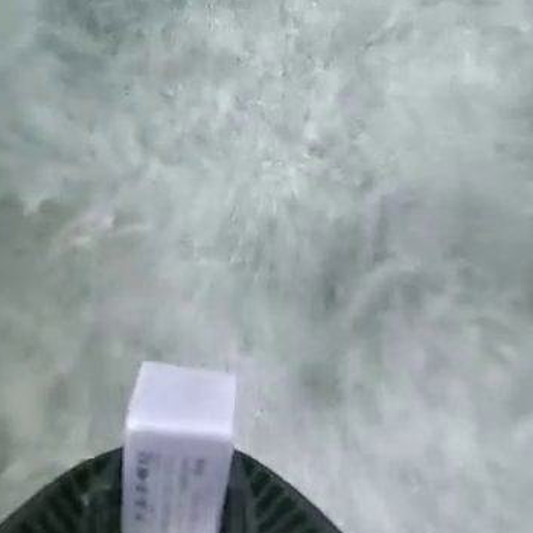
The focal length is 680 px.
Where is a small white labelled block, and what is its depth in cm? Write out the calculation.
Pixel: (180, 430)
Opposite edges: (122, 517), (219, 529)
Size in the image = √((219 - 122)² + (529 - 517)²) = 98 px
True size ≈ 1.8 cm
Distance = focal length · true size / size in the image = 680 · 1.8 / 98 = 12.5 cm
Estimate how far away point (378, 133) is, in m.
0.169
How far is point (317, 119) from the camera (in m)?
0.168
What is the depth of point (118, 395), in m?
0.196
